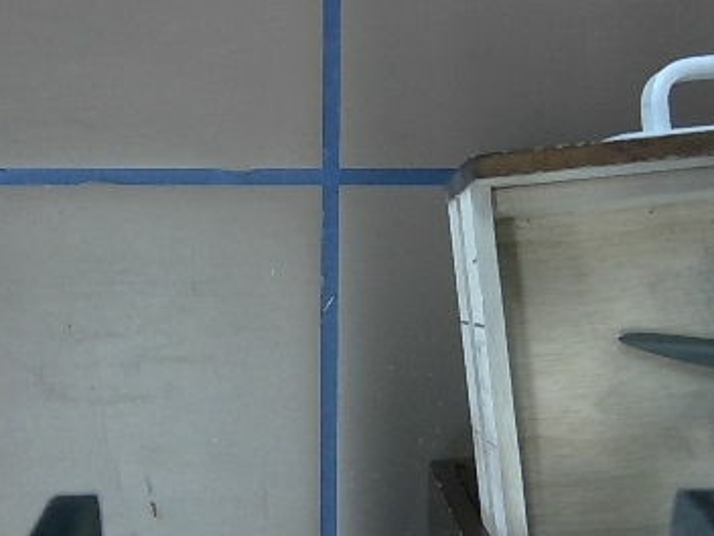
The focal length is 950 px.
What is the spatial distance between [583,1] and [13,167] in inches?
13.26

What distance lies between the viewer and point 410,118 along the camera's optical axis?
1.777ft

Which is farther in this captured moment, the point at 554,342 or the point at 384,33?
the point at 384,33

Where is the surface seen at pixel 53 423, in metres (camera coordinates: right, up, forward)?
(-0.176, -0.090, 0.542)

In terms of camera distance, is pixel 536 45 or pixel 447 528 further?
pixel 536 45

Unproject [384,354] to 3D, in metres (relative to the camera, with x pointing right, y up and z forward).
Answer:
(0.016, -0.050, 0.547)

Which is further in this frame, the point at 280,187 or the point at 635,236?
the point at 280,187

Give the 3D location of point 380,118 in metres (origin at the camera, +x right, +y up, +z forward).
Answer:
(0.013, 0.085, 0.541)

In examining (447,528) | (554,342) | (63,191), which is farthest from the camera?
(63,191)

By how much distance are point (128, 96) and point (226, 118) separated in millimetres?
57

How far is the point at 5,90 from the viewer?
53.2 cm

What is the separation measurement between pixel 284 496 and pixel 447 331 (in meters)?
0.134

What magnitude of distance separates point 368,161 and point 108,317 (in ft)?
0.570

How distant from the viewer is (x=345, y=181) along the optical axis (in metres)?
0.542

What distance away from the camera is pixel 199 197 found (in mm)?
539

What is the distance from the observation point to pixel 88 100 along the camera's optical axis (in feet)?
1.753

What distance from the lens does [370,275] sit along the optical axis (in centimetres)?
54.5

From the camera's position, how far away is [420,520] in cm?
55.3

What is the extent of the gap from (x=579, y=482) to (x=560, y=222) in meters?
0.116

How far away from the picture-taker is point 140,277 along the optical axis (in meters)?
0.540

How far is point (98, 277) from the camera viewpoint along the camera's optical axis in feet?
1.769

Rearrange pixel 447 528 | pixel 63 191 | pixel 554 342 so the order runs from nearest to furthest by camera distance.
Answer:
pixel 554 342 → pixel 447 528 → pixel 63 191

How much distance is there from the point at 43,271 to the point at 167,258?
0.235 ft
